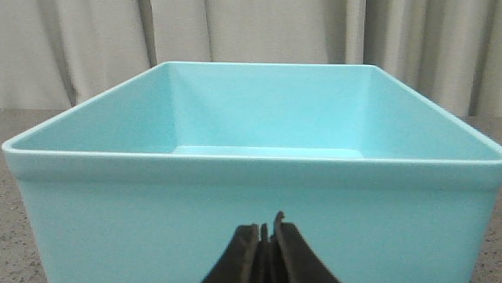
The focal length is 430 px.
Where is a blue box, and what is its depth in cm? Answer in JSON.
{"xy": [139, 180], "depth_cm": 19.7}
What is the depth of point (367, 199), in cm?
19.8
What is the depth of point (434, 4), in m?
0.670
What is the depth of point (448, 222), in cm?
20.2
